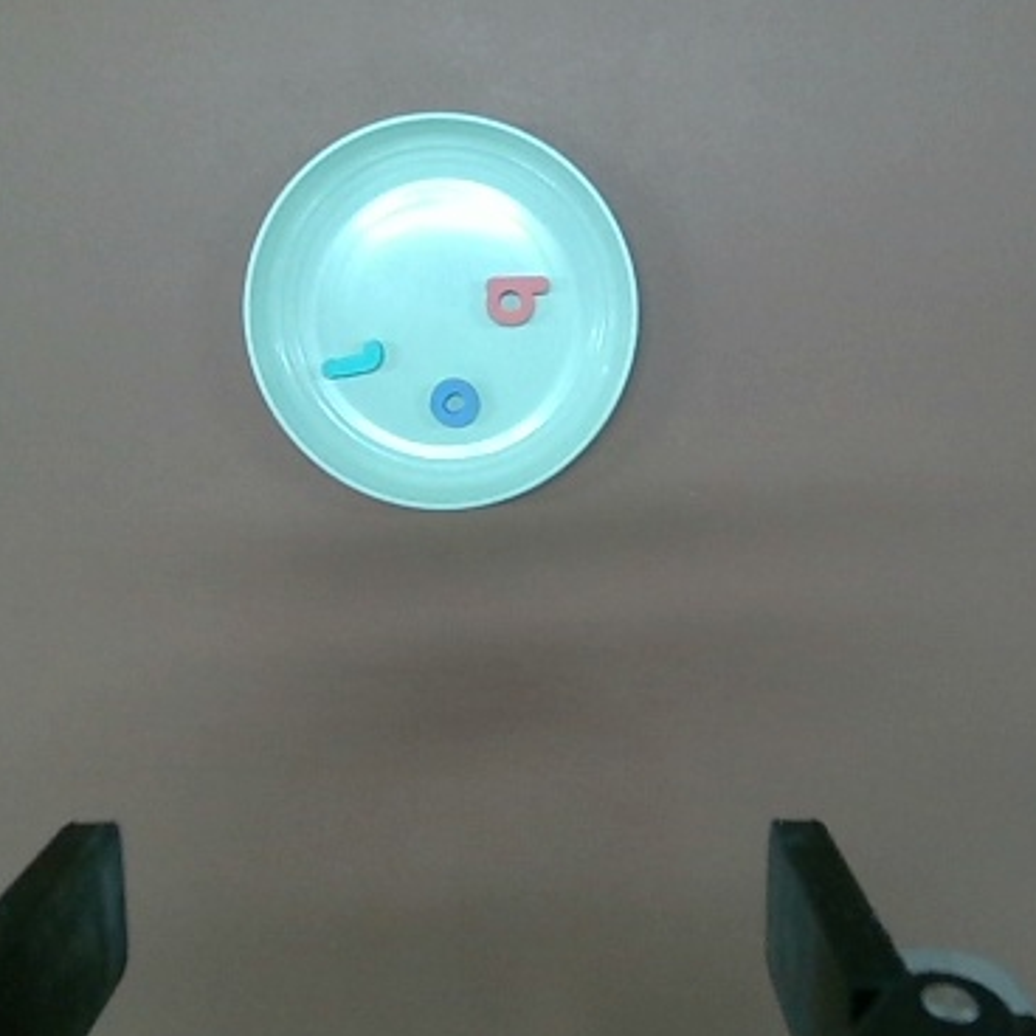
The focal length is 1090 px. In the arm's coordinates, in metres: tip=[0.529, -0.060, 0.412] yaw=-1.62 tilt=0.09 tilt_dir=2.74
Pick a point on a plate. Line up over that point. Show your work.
Plate: at (443, 308)
Going straight down, the gripper lands at: (524, 411)
Offset right in the image ≈ -0.041 m
Offset up in the image ≈ 0.054 m
Image right, in the arm's axes = (cos(yaw), sin(yaw)) = (cos(-1.62), sin(-1.62)) = (-0.049, -0.999)
Image up, in the arm's axes = (-sin(yaw), cos(yaw)) = (0.999, -0.049)
Move = offset right · image right + offset up · image up = -0.041 · (-0.049, -0.999) + 0.054 · (0.999, -0.049) = (0.056, 0.038) m
Target = tip + move = (0.529, -0.060) + (0.056, 0.038) = (0.585, -0.022) m
Distance to move = √(0.056² + 0.038²) = 0.068 m
Lined up to begin with (within 0.02 m)? 0.068 ≥ 0.02, so no
